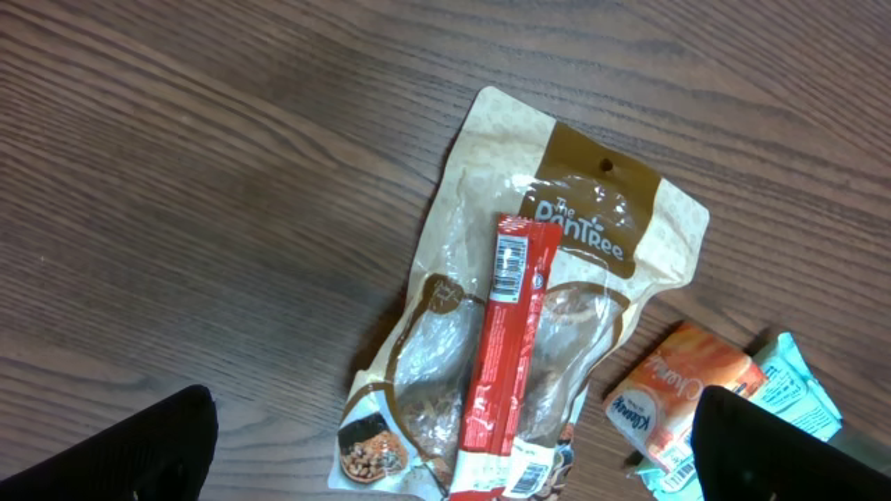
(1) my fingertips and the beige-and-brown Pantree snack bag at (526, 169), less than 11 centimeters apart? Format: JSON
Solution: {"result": false}
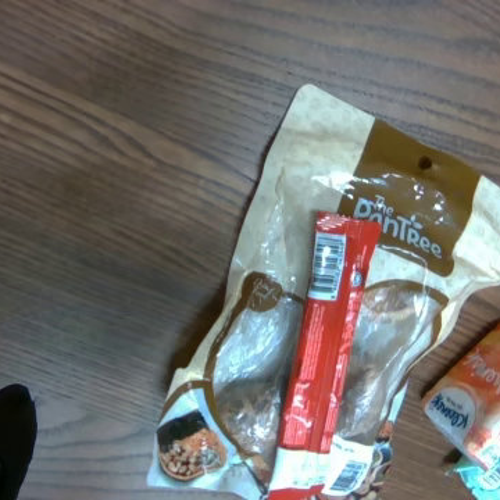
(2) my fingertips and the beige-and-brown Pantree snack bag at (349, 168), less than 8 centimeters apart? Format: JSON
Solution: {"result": false}
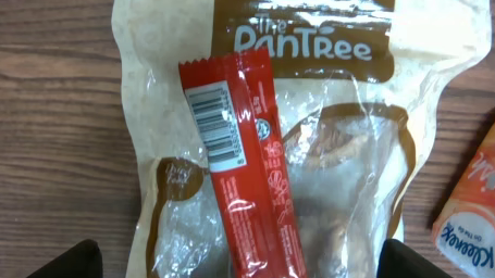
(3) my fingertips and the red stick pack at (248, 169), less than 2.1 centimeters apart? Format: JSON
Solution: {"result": false}
